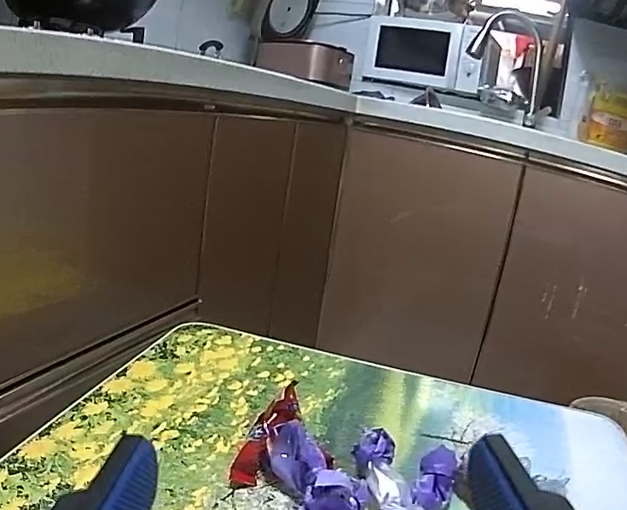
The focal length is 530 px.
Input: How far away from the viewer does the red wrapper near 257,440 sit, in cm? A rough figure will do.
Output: Roughly 41 centimeters.
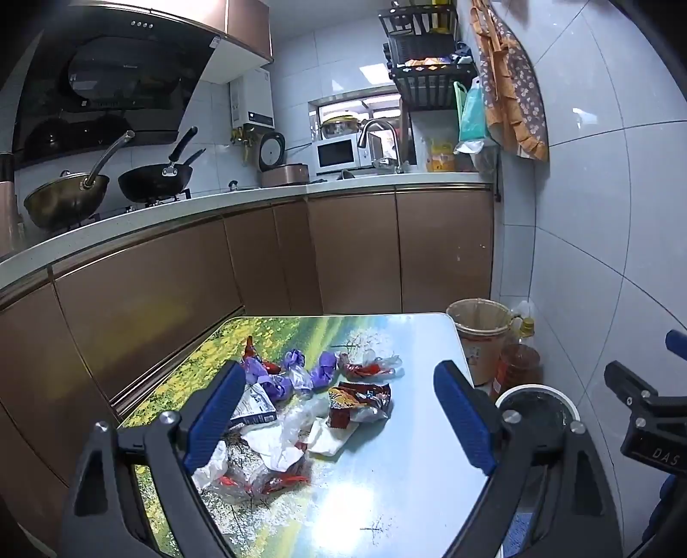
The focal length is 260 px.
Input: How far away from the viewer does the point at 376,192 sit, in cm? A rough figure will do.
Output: Roughly 116 centimeters.
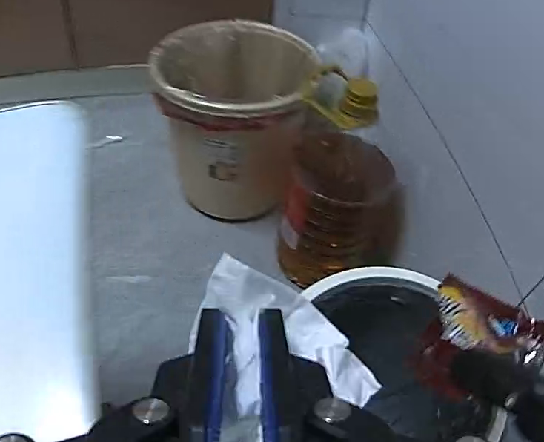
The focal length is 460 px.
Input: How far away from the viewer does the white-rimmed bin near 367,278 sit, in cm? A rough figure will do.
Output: Roughly 46 centimeters.
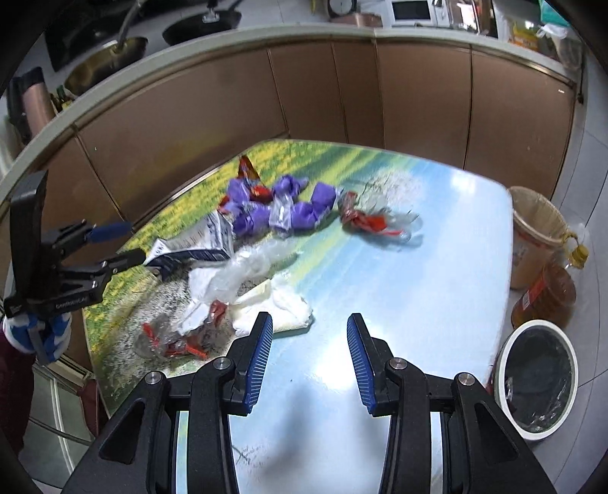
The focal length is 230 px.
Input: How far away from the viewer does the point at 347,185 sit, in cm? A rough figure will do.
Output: Roughly 34 centimeters.
